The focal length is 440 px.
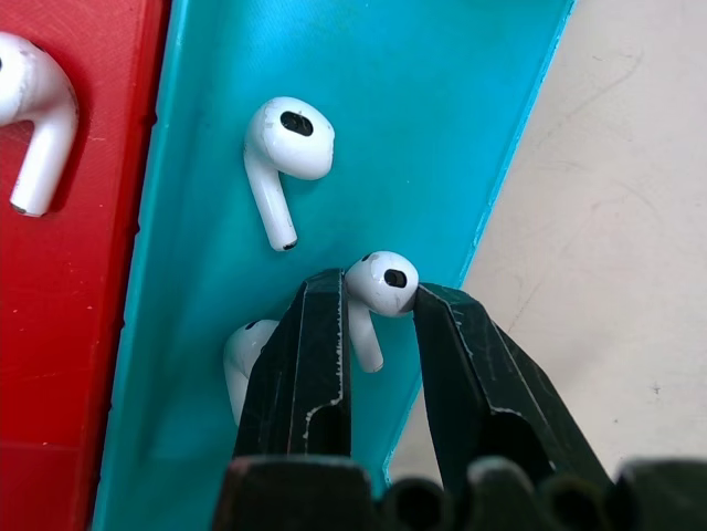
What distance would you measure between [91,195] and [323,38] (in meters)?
0.054

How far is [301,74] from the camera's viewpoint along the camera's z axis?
8.8 centimetres

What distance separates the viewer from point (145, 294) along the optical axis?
2.84 inches

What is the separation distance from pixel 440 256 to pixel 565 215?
0.115 ft

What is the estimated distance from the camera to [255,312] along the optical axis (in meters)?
0.100

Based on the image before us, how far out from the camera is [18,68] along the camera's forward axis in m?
0.066

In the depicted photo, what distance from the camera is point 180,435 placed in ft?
0.331

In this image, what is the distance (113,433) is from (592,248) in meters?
0.120

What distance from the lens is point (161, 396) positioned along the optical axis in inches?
3.73

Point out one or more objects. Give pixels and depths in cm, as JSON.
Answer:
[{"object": "blue tray", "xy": [381, 133], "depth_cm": 9.6}]

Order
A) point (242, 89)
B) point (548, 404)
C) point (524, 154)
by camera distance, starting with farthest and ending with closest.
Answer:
1. point (524, 154)
2. point (242, 89)
3. point (548, 404)

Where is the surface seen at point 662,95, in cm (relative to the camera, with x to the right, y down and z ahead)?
(7.8, -4.2, 10.7)

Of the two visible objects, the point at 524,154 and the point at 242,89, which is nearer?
the point at 242,89

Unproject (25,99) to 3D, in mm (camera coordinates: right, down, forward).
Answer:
(-51, -26, 68)

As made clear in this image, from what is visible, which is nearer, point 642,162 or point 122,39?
point 122,39

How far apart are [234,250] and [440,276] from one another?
2.04 inches

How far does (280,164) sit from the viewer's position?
0.084 metres

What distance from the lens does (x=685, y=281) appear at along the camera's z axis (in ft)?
0.420
